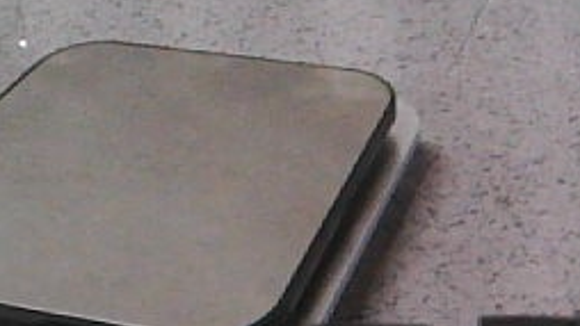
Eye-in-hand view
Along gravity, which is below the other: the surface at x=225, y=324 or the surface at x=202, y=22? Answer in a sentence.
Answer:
The one that's lower is the surface at x=202, y=22.
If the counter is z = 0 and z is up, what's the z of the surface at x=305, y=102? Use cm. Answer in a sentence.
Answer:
Measured up from the counter, the surface at x=305, y=102 is at 3.7cm.
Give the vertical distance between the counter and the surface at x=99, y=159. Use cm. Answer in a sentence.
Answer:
Measured up from the counter, the surface at x=99, y=159 is at 3.6cm.
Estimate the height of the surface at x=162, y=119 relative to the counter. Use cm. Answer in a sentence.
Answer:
The surface at x=162, y=119 is 3.6cm above the counter.
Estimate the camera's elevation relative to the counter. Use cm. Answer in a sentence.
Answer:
The lens's height over the counter is 23.8cm.
